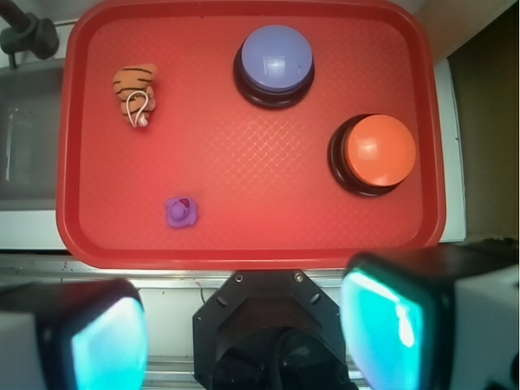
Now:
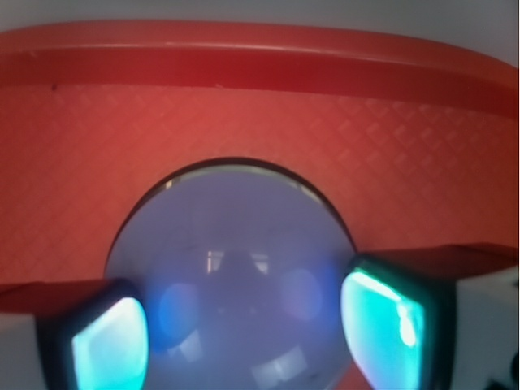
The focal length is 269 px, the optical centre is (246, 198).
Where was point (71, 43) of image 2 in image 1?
[214, 0]
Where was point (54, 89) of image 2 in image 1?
[202, 18]
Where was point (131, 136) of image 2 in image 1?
[233, 31]
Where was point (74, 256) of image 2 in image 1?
[215, 71]
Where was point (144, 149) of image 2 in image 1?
[238, 36]
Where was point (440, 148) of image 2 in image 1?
[341, 31]
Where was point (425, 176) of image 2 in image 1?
[336, 40]
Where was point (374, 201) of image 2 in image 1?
[319, 48]
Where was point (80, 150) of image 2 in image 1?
[215, 37]
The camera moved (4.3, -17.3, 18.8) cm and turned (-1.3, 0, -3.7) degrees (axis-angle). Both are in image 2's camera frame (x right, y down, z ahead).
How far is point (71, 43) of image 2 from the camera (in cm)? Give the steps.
Same point in image 1: (214, 0)
Lens distortion: too large to triangulate
Depth ≈ 9.1 cm
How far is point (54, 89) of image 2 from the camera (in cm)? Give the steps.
Same point in image 1: (202, 18)
Lens distortion: too large to triangulate
Depth ≈ 10.4 cm
